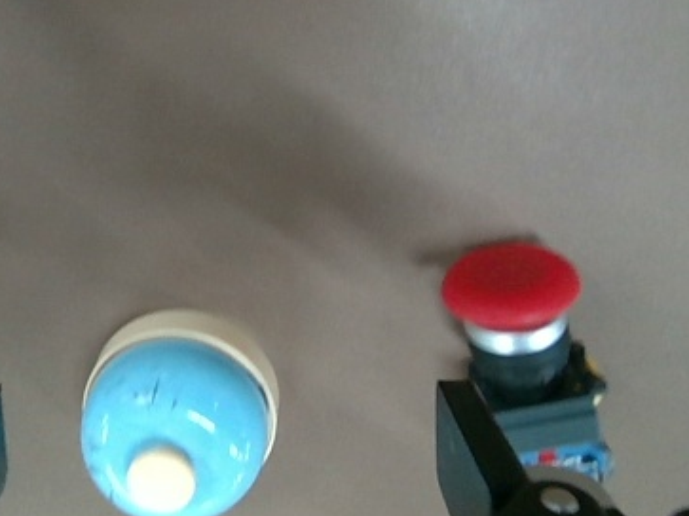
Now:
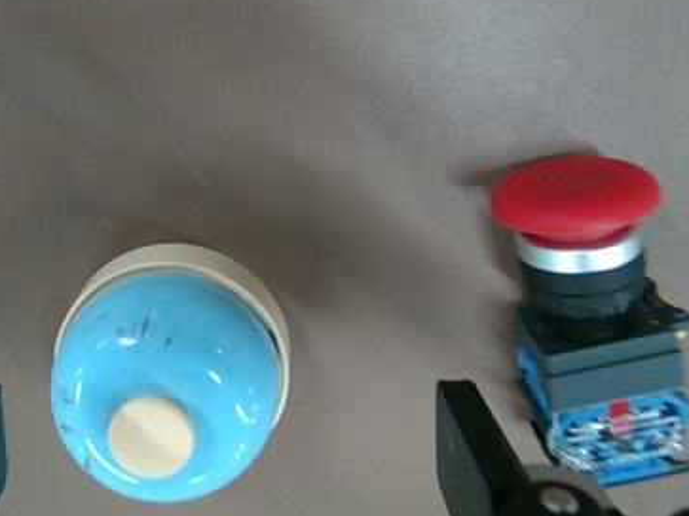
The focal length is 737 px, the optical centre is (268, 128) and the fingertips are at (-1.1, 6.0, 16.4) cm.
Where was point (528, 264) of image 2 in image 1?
[472, 342]
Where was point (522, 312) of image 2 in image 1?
[472, 371]
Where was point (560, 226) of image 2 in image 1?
[498, 314]
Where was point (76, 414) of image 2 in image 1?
[102, 458]
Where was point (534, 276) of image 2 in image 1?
[476, 352]
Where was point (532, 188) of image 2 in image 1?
[476, 277]
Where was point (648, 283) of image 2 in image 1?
[576, 350]
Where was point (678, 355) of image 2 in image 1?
[594, 415]
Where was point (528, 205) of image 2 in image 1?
[470, 295]
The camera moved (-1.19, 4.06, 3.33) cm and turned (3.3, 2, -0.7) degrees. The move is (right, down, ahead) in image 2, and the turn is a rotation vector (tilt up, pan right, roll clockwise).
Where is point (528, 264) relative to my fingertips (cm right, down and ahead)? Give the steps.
In image 1: (472, 342)
Lens distortion: small
Without the rotation = (472, 342) rotated by (-3.3, -2, 0.7) degrees = (445, 389)
Shift in y = 389 - 264 = 125 px
Pixels from centre = 389 - 128 = 261 px
Depth = (focal length · move down - pixels from centre · move ahead) / shift = (737 · 4.06 - 261 · 3.33) / 125 = (2992.22 - 869.13) / 125 = 2123.09 / 125 = 17.0 cm
Right of the camera = (x - centre x) · depth / focal length = (528 - 268) · 17.0 / 737 = 6.0 cm
Down from the camera = (y - centre y) · depth / focal length = (264 - 128) · 17.0 / 737 = 3.1 cm
From the fingertips = (right, down, depth) - fingertips = (6.0, 3.1, 17.0) - (-1.1, 6.0, 16.4) = (7.1, -2.9, 0.6) cm
Between the fingers? no
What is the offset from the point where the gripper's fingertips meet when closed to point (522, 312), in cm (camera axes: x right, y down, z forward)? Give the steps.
In image 1: (472, 371)
Lens distortion: small
Without the rotation = (472, 371) rotated by (-3.3, -2, 0.7) degrees = (445, 419)
Shift in y = 419 - 312 = 107 px
Pixels from centre = 419 - 128 = 291 px
Depth = (focal length · move down - pixels from centre · move ahead) / shift = (737 · 4.06 - 291 · 3.33) / 107 = (2992.22 - 969.03) / 107 = 2023.19 / 107 = 18.9 cm
Right of the camera = (x - centre x) · depth / focal length = (522 - 268) · 18.9 / 737 = 6.5 cm
Down from the camera = (y - centre y) · depth / focal length = (312 - 128) · 18.9 / 737 = 4.7 cm
From the fingertips = (right, down, depth) - fingertips = (6.5, 4.7, 18.9) - (-1.1, 6.0, 16.4) = (7.6, -1.3, 2.5) cm
Between the fingers? no
